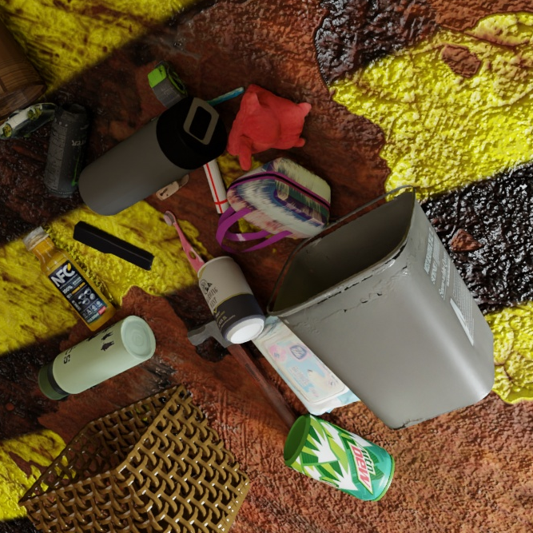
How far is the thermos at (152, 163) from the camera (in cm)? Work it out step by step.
Edge pixels: (80, 197), (220, 119)
True size parallel to the image plane ~ 21.2 cm
Size in pixels = sqrt((220 - 80)**2 + (197 - 119)**2) = 160 px
Focal length ~ 730 px
Depth = focal length * true size / size in pixels = 730 * 21.2 / 160 = 96.7 cm
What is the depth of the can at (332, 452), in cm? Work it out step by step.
Edge pixels: (288, 434), (390, 483)
True size parallel to the image plane ~ 16.7 cm
Size in pixels = sqrt((390 - 288)**2 + (483 - 434)**2) = 113 px
Depth = focal length * true size / size in pixels = 730 * 16.7 / 113 = 107.9 cm
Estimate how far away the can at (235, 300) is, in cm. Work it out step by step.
Edge pixels: (209, 260), (250, 341)
True size parallel to the image plane ~ 12.8 cm
Size in pixels = sqrt((250 - 209)**2 + (341 - 260)**2) = 91 px
Depth = focal length * true size / size in pixels = 730 * 12.8 / 91 = 102.7 cm
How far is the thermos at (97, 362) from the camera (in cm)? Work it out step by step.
Edge pixels: (39, 387), (152, 331)
True size parallel to the image plane ~ 21.2 cm
Size in pixels = sqrt((152 - 39)**2 + (387 - 331)**2) = 126 px
Depth = focal length * true size / size in pixels = 730 * 21.2 / 126 = 122.8 cm
